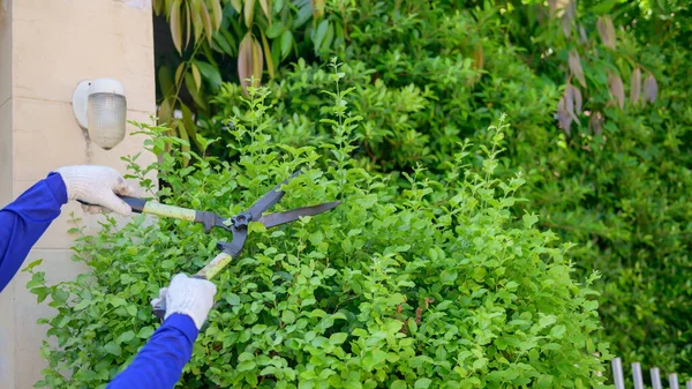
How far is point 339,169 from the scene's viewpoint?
8.32ft

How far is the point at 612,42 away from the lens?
446 cm

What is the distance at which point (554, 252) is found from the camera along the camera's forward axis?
2.43m

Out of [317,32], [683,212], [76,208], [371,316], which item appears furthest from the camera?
[683,212]

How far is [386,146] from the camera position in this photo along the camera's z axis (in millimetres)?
3959

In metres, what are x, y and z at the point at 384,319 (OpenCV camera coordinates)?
(0.10, 0.32, 2.16)

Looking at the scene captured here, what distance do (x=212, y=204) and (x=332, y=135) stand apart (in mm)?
1359

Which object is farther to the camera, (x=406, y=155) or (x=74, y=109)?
(x=406, y=155)

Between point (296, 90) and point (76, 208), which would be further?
point (296, 90)

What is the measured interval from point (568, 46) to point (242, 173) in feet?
8.34

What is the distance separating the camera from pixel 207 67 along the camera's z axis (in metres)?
3.78

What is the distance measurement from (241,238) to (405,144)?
5.67 ft

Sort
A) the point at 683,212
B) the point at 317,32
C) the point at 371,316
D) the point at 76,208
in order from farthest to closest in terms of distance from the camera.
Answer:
the point at 683,212 > the point at 317,32 > the point at 76,208 > the point at 371,316

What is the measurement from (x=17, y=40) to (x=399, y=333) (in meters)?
1.65

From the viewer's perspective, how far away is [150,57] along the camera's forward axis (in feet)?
10.2

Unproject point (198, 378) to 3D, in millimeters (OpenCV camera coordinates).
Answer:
(-391, 488, 2236)

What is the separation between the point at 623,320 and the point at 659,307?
19.7 inches

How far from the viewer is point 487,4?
433 centimetres

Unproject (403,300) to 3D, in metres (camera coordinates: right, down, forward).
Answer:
(0.15, 0.27, 2.16)

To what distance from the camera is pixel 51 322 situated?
2.42 m

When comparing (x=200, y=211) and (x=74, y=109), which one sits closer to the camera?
(x=200, y=211)

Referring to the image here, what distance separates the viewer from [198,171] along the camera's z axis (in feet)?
8.61

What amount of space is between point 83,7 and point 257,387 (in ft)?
5.14
